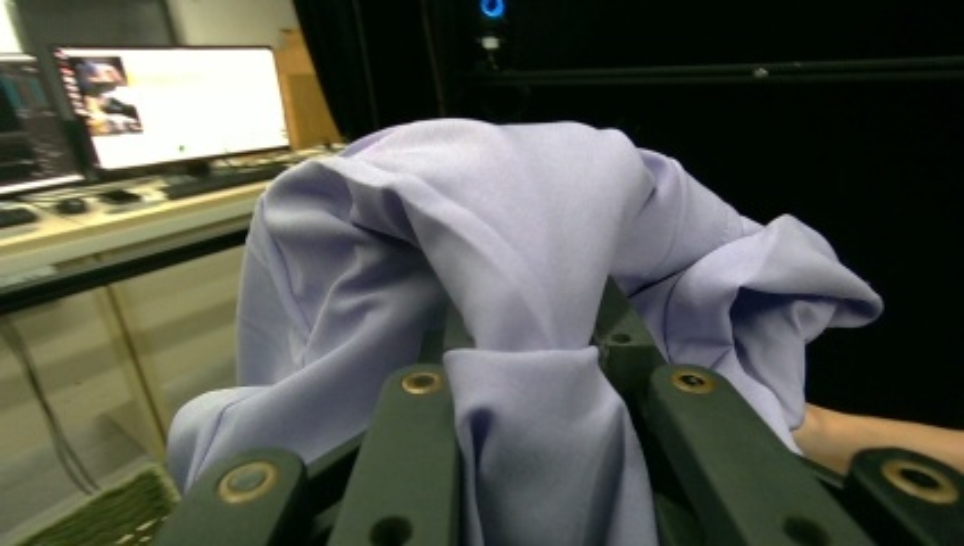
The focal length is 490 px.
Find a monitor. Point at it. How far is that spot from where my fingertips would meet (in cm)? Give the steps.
Where the fingertips would meet: pixel (527, 301), depth ≈ 11.2 cm
Monitor: pixel (176, 108), depth ≈ 155.9 cm
Ahead = object depth - fingertip depth = 155.9 - 11.2 = 144.7 cm
Right of the fingertips ≈ -98.0 cm
Down from the fingertips ≈ -53.1 cm
Distance = √(ahead² + right² + down²) = √(144.7² + (-98.0)² + (-53.1)²) = 182.7 cm
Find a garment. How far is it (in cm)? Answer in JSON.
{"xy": [487, 214], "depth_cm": 9.1}
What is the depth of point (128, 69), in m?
1.443
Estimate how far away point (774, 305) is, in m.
0.122
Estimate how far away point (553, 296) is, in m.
0.086
